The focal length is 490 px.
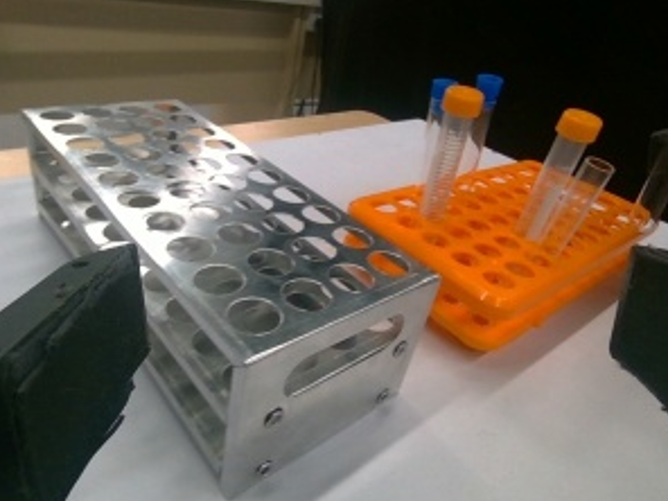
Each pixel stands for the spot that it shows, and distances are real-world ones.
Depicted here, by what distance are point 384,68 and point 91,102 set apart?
912 millimetres

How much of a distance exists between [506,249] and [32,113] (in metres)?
0.296

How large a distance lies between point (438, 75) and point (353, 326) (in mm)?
1356

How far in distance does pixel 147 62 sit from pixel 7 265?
145.8cm

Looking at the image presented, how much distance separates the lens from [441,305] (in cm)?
28.2

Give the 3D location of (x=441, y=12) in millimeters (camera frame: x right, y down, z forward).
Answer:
(293, -653, 1349)

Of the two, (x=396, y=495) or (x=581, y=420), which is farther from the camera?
(x=581, y=420)

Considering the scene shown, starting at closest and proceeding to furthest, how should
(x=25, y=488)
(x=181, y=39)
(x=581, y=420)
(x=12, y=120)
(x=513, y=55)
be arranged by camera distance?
(x=25, y=488) → (x=581, y=420) → (x=513, y=55) → (x=12, y=120) → (x=181, y=39)

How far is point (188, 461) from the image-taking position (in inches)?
7.74

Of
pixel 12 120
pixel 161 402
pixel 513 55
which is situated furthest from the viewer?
pixel 12 120

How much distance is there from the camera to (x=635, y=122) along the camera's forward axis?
1.045m

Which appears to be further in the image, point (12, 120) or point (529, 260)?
point (12, 120)

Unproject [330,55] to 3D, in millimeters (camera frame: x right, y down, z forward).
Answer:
(-11, -603, 1517)

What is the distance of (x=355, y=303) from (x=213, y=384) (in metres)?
0.060

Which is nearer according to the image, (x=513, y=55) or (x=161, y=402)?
(x=161, y=402)

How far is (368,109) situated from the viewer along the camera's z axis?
62.36 inches

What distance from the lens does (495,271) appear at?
0.275 meters

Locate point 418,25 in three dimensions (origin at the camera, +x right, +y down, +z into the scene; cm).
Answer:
(24.3, -64.7, 141.7)

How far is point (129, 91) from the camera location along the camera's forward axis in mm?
1555

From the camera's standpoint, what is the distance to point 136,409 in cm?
21.3

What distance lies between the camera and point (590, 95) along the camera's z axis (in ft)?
3.623

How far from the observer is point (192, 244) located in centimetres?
19.5

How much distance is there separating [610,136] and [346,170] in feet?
2.820
